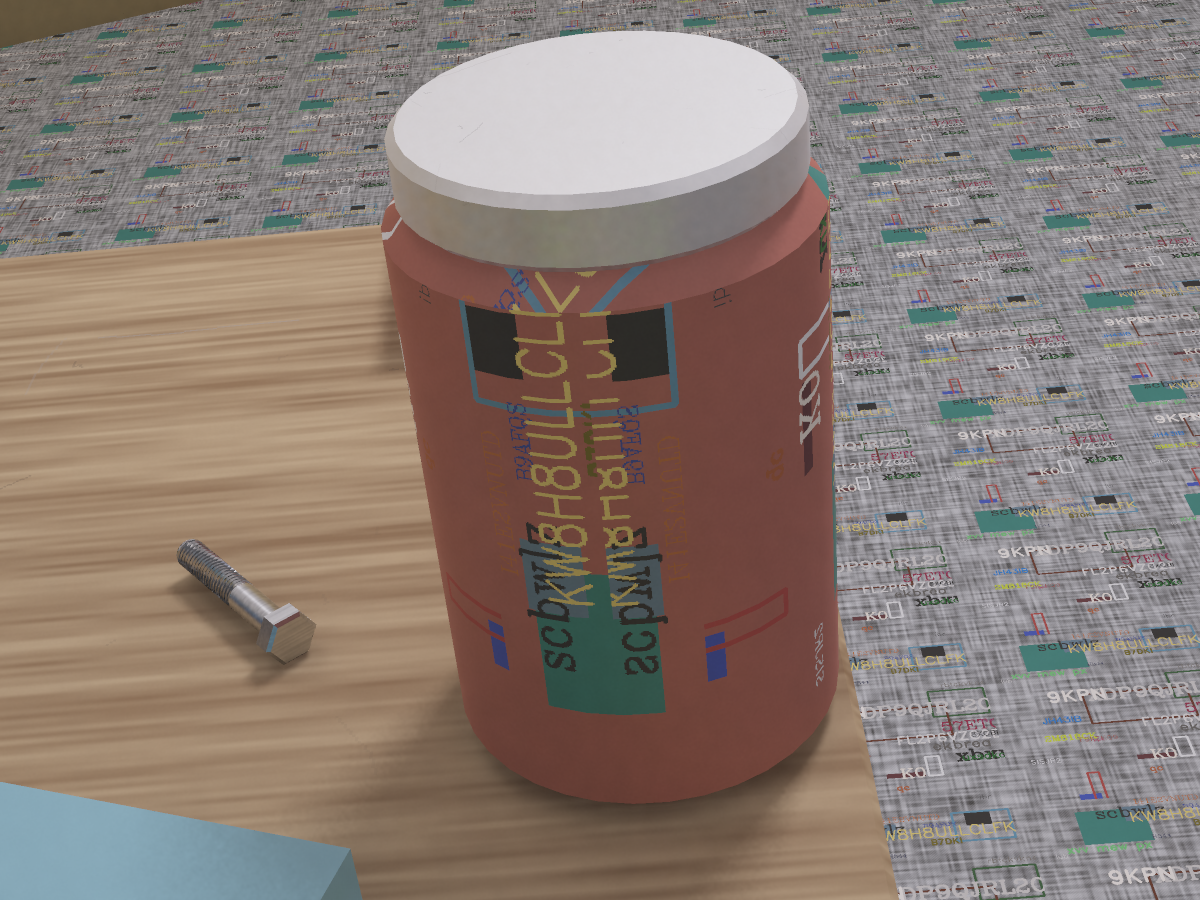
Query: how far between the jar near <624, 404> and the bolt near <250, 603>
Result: Roughly 15.5 cm
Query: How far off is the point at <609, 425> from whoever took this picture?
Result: Roughly 32.0 cm
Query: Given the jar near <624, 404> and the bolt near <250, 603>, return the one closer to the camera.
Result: The jar
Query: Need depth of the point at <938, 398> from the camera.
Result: Roughly 215.7 cm
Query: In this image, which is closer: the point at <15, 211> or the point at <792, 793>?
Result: The point at <792, 793>
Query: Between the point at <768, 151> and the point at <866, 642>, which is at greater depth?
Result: The point at <866, 642>
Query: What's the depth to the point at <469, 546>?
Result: Roughly 35.3 cm
